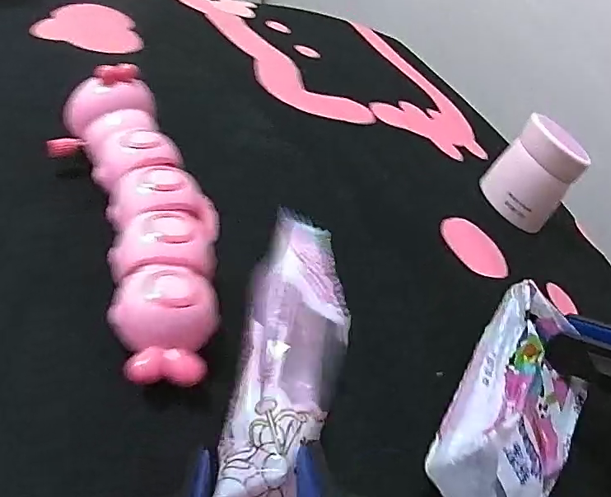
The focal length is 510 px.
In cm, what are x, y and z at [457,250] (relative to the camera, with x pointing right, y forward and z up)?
(8.2, 26.5, 0.1)

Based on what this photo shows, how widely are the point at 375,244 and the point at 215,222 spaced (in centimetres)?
7.7

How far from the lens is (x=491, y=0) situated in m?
0.844

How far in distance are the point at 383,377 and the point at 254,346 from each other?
0.063 m

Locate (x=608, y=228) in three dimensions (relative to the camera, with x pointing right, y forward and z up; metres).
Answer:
(0.462, 0.674, 0.050)

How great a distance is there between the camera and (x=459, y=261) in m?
0.258

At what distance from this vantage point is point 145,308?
0.447ft

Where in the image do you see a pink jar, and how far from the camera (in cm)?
[539,169], 29.9 cm

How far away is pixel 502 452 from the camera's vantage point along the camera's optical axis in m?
0.137

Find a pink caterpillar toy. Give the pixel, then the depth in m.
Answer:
[156, 227], 0.158 m

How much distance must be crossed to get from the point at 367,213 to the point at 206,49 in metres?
0.173

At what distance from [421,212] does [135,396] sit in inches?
7.51

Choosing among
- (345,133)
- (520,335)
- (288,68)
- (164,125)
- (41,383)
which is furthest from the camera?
(288,68)

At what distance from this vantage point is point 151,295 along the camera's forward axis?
139 millimetres

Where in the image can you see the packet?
(502,424)

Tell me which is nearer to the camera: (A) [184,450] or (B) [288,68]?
(A) [184,450]

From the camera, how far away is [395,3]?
3.639 feet

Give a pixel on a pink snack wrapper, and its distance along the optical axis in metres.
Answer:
(292, 342), 0.140 metres

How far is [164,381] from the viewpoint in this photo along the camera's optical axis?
0.146 meters

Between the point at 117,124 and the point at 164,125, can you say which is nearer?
the point at 117,124

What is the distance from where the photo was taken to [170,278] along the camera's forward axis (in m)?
0.146
